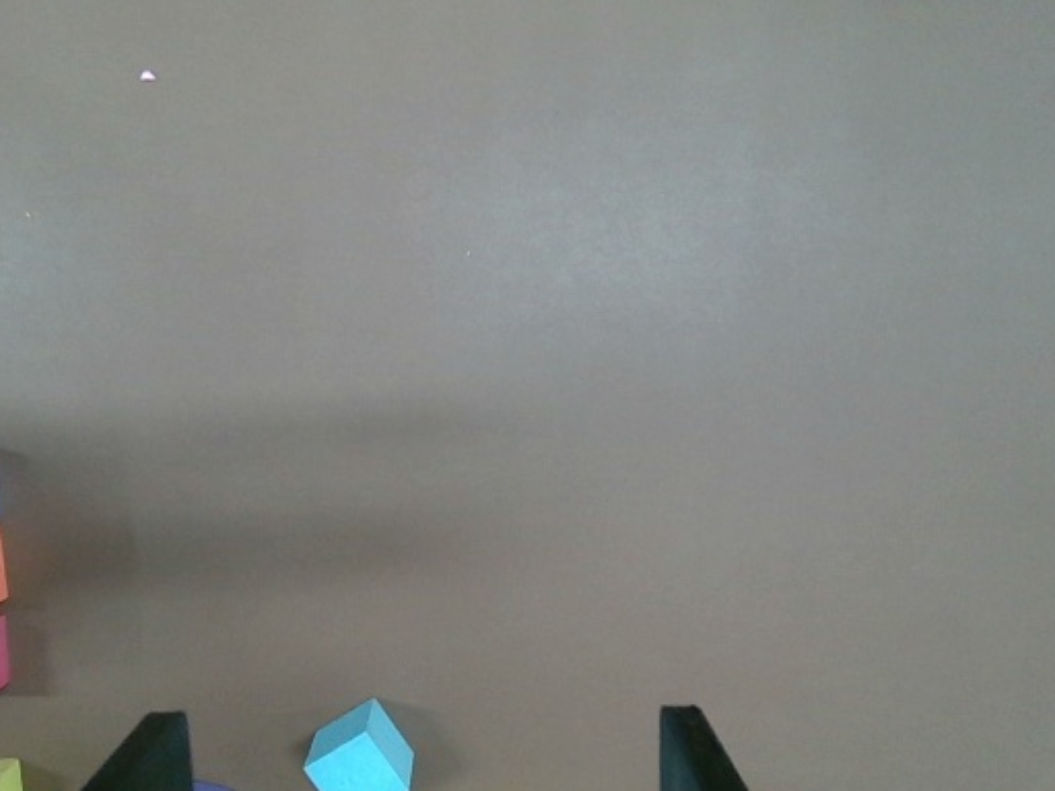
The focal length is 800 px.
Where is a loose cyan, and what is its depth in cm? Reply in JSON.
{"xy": [359, 763], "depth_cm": 61.7}
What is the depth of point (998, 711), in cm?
66.4
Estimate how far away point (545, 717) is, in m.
0.669
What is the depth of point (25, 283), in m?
0.618
